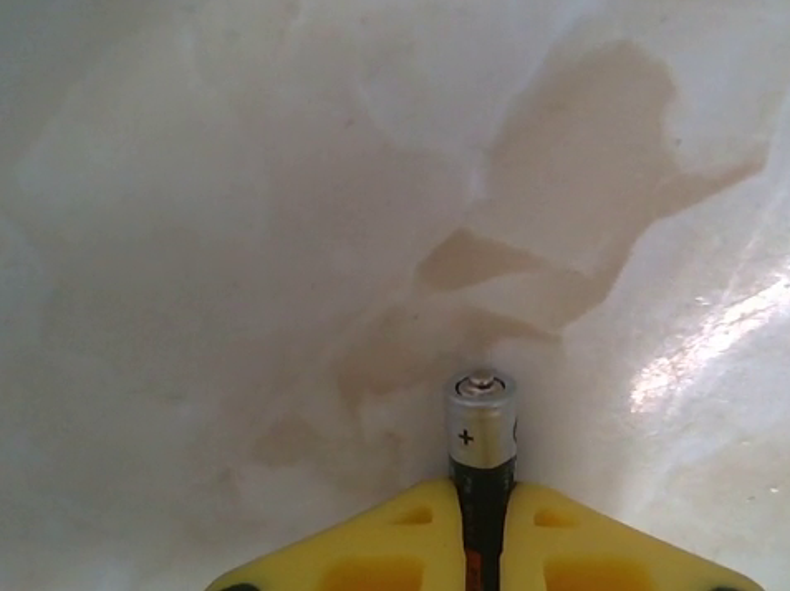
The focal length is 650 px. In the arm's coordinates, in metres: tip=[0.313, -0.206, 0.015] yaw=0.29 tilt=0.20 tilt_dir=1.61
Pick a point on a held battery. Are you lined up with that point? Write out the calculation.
Held battery: pixel (481, 426)
Spot straight below the gripper: (483, 507)
Error right in the image ≈ -0.001 m
Error up in the image ≈ 0.017 m
Image right, in the arm's axes = (cos(yaw), sin(yaw)) = (cos(0.29), sin(0.29)) = (0.958, 0.286)
Image up, in the arm's axes = (-sin(yaw), cos(yaw)) = (-0.286, 0.958)
Move = error right × image right + error up × image up = -0.001 × (0.958, 0.286) + 0.017 × (-0.286, 0.958) = (-0.006, 0.016) m
New position = tip + move = (0.313, -0.206) + (-0.006, 0.016) = (0.307, -0.190) m
Distance to move = √((-0.006)² + 0.016²) = 0.017 m
Lined up (within 0.02 m)? 0.017 < 0.02, so yes
